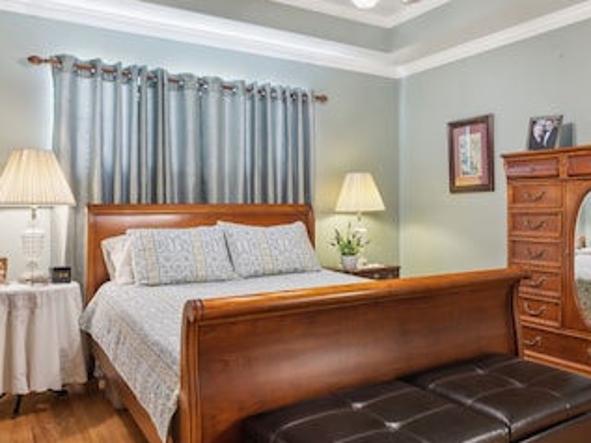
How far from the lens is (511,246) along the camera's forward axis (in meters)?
3.69

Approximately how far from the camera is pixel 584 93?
361 centimetres

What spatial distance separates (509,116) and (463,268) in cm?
137

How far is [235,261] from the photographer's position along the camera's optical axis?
4.01 meters

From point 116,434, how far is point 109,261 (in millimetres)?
1265

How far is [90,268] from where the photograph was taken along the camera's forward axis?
4067 mm

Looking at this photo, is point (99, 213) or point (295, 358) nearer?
point (295, 358)

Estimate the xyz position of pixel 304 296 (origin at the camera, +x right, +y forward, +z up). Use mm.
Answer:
(46, 2034, -270)

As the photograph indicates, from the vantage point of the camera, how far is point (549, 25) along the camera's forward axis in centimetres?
386

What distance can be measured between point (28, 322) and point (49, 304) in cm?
14

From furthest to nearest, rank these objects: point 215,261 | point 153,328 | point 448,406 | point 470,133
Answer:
point 470,133 > point 215,261 > point 153,328 > point 448,406

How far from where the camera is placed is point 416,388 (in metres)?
2.16

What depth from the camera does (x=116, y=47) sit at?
4.32 m

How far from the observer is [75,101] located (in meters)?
4.14

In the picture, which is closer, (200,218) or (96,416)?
(96,416)

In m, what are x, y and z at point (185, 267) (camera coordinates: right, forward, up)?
(-0.67, 3.80, -0.29)

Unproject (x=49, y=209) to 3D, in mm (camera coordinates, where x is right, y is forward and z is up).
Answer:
(-1616, 4169, 84)

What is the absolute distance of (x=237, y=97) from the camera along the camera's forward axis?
461 centimetres

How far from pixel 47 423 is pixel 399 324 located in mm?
2206

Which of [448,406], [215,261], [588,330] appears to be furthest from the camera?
[215,261]

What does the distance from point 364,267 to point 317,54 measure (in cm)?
194

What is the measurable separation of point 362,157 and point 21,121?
271 centimetres

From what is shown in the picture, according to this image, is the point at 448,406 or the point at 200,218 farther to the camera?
the point at 200,218
